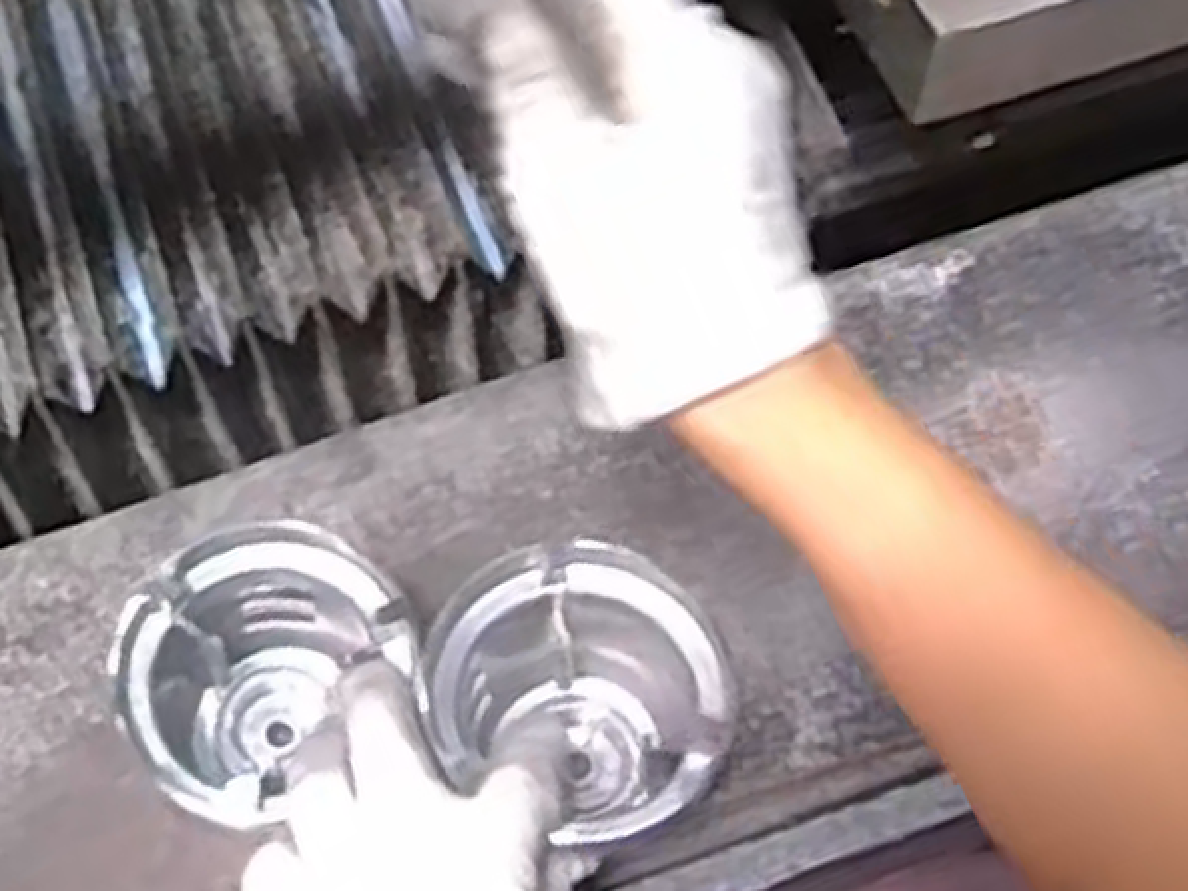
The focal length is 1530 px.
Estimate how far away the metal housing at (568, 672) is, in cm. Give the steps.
Edges: (422, 697), (736, 697)
Actual size ~ 10.1 cm
Size in pixels = 736 - 422 = 314 px
Depth = focal length * actual size / size in pixels = 1530 * 10.1 / 314 = 49.2 cm
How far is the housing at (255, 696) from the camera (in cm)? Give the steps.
Edges: (367, 560), (154, 781)
Actual size ~ 10.0 cm
Size in pixels = sqrt((367 - 154)**2 + (781 - 560)**2) = 307 px
Depth = focal length * actual size / size in pixels = 1530 * 10.0 / 307 = 49.8 cm
